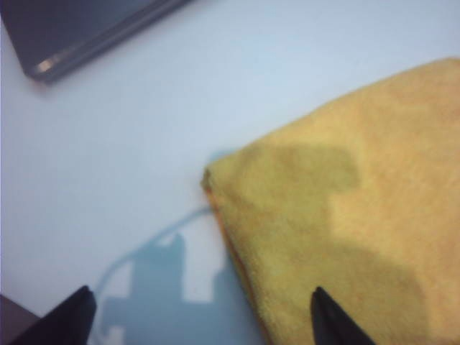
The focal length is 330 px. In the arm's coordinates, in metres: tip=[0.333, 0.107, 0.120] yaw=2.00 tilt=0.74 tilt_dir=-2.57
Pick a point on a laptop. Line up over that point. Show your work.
Laptop: at (56, 35)
Going straight down, the gripper lands at: (239, 266)
Offset right in the image ≈ -0.123 m
Offset up in the image ≈ 0.143 m
Image right, in the arm's axes = (cos(yaw), sin(yaw)) = (cos(2.00), sin(2.00)) = (-0.416, 0.909)
Image up, in the arm's axes = (-sin(yaw), cos(yaw)) = (-0.909, -0.416)
Move = offset right × image right + offset up × image up = -0.123 × (-0.416, 0.909) + 0.143 × (-0.909, -0.416) = (-0.079, -0.171) m
Goal = tip + move = (0.333, 0.107) + (-0.079, -0.171) = (0.254, -0.064) m
Length of the move = √((-0.079)² + (-0.171)²) = 0.188 m
Already lined up (within 0.02 m)? 0.188 ≥ 0.02, so no
